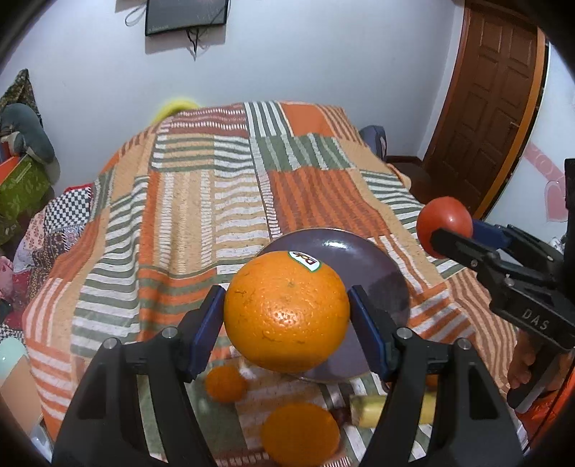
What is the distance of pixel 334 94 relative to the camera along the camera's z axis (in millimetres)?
1204

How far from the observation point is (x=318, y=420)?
120 mm

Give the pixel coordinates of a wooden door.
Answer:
(482, 108)

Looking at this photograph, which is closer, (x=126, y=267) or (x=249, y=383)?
(x=249, y=383)

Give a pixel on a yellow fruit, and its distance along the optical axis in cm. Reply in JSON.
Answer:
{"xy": [367, 410], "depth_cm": 13.4}

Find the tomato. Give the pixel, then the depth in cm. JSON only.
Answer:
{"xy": [444, 225], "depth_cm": 12.7}

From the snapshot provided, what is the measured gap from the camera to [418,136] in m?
1.730

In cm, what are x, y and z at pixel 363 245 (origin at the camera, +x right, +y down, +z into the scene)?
(9.8, 1.8, 28.0)

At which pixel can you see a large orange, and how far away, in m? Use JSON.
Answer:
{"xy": [286, 311], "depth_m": 0.089}

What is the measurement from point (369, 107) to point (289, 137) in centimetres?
127.2

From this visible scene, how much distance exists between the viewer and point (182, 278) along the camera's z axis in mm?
253

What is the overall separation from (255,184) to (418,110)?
6.317 feet

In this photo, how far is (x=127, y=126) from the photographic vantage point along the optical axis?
34.09 inches

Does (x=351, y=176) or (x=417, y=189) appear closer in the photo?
(x=351, y=176)

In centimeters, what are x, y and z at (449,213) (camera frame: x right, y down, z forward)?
(11.5, -1.3, 12.7)

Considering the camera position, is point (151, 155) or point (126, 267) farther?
point (151, 155)

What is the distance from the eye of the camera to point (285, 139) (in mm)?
455

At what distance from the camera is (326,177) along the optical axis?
409 mm

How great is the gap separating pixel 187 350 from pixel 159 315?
183 mm

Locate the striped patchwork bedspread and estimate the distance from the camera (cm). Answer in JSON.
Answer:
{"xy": [201, 201], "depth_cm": 33.0}

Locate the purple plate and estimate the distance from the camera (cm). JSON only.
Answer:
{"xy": [374, 262], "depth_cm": 26.7}

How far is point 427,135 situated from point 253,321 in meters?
2.344

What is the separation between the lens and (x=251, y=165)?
1.310 feet
